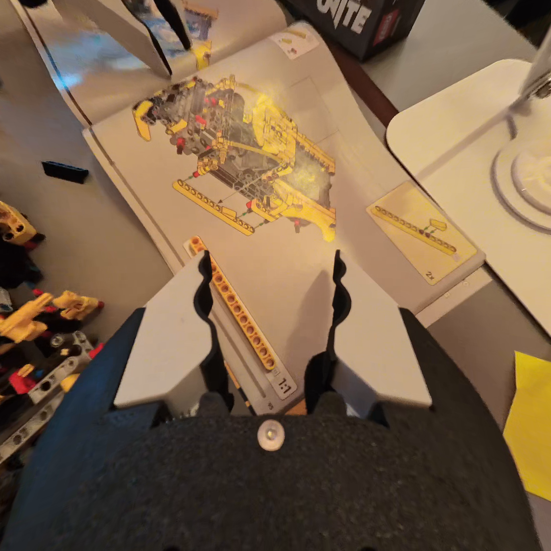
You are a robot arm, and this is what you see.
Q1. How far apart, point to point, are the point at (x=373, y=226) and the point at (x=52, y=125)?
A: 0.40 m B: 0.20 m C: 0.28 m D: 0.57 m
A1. C

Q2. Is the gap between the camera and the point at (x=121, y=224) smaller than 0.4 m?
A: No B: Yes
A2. B

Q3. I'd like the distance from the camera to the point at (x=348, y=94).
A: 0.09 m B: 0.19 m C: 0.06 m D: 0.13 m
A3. B

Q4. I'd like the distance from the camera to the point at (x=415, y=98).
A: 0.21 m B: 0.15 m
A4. A

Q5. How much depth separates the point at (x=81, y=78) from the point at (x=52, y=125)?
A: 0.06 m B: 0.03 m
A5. B

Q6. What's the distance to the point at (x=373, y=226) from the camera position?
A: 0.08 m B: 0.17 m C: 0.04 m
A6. B

